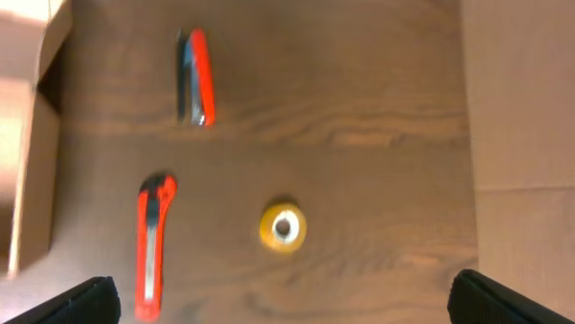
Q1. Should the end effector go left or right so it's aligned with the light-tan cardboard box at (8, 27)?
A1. Left

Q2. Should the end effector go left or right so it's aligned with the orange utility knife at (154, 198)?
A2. Left

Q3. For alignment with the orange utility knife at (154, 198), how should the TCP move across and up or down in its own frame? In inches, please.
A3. 5.2in to the left, 3.8in down

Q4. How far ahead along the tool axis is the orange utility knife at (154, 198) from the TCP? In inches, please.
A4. 9.5in

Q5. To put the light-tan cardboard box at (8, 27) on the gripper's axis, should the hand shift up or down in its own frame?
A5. Up

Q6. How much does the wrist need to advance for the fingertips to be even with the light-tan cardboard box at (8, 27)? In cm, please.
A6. 25.8cm

